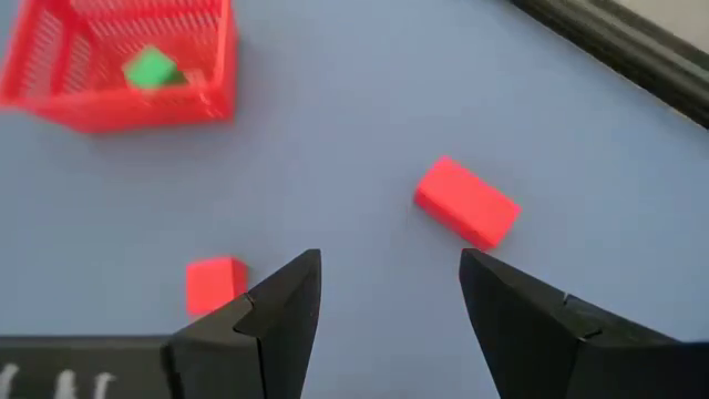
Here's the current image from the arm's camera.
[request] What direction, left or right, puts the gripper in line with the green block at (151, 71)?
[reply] left
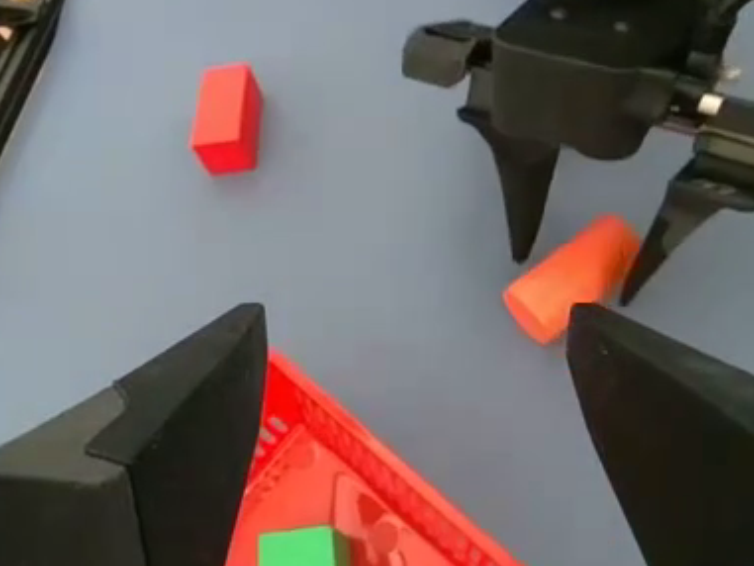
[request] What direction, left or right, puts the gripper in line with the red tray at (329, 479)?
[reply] left
